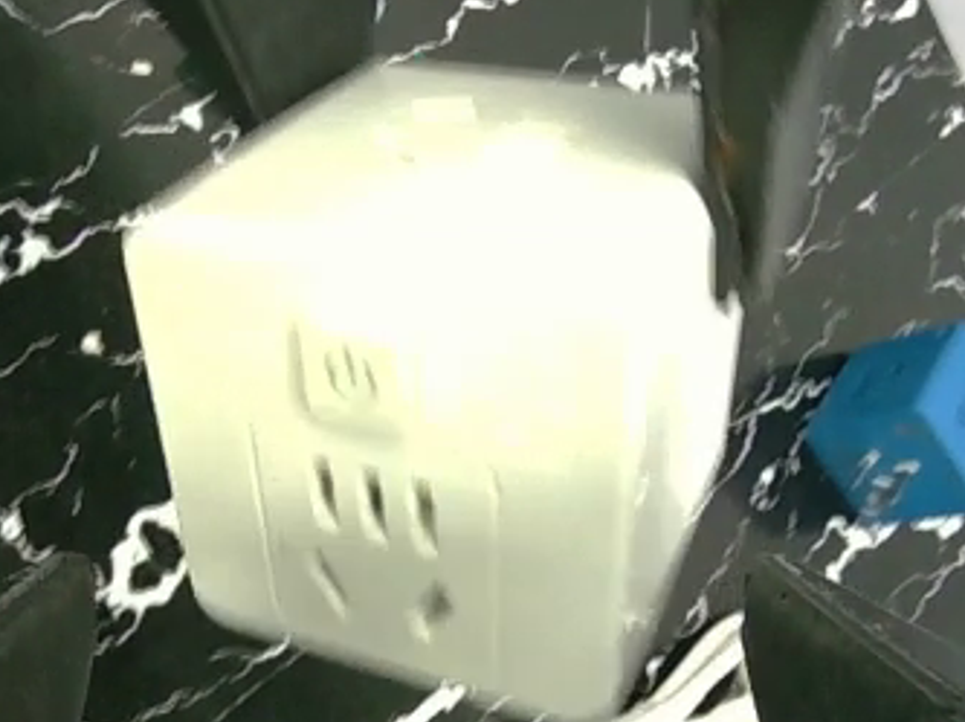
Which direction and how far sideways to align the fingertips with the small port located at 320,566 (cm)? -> 1.1 centimeters to the left
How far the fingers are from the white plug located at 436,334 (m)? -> 0.045 meters
